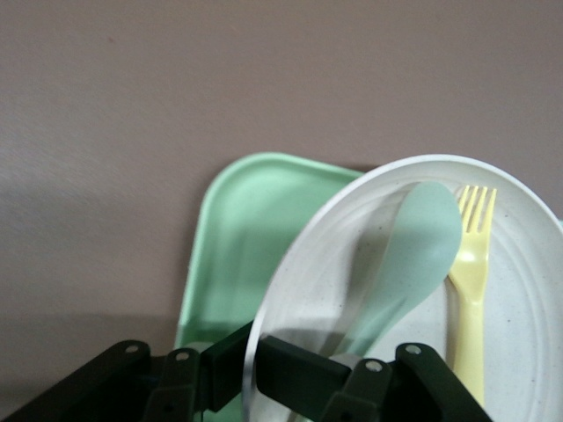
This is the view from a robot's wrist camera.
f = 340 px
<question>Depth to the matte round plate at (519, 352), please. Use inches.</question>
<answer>6.6 inches.</answer>
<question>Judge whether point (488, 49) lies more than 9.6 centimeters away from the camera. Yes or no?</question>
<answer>Yes.</answer>
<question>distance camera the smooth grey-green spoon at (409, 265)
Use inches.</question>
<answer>5.9 inches.</answer>
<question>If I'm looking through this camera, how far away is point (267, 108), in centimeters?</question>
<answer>17.6 centimeters.</answer>
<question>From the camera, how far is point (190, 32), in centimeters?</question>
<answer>16.7 centimeters.</answer>
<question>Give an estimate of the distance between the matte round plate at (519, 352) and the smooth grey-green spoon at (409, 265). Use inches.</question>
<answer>3.2 inches.</answer>
